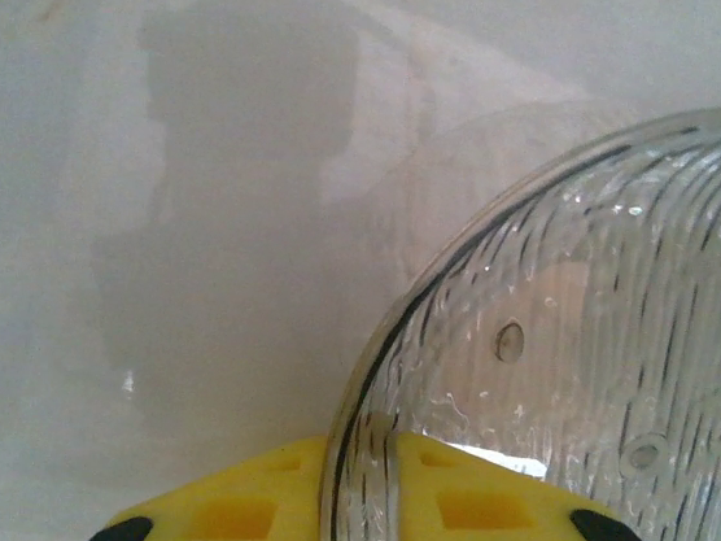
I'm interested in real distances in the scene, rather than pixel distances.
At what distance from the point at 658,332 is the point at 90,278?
9.8 centimetres

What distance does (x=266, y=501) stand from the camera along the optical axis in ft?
0.23

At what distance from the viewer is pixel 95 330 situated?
0.08 meters

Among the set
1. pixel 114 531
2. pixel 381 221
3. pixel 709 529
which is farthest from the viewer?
pixel 709 529

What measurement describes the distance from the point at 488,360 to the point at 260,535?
4.6 cm

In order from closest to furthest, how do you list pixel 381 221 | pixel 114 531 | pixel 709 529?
pixel 114 531 < pixel 381 221 < pixel 709 529

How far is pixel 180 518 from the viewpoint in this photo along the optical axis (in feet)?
0.21

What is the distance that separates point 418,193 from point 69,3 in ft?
0.18

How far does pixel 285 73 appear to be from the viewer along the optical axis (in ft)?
0.23

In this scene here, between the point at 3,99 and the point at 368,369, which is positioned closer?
the point at 3,99

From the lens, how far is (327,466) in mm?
85

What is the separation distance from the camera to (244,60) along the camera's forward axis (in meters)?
0.07

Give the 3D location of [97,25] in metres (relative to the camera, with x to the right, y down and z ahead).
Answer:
(-0.034, -0.032, 0.065)

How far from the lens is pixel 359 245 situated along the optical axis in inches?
3.22

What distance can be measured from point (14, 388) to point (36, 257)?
2.2 cm

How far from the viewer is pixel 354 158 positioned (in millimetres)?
77

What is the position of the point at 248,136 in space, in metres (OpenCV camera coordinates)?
(-0.016, -0.019, 0.073)

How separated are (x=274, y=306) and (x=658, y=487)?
87 millimetres

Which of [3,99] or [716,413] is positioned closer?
[3,99]

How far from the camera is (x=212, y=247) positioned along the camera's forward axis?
0.254ft

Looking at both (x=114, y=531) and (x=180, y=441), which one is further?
(x=180, y=441)

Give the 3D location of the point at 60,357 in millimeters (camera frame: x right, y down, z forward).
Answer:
(-47, 14, 78)
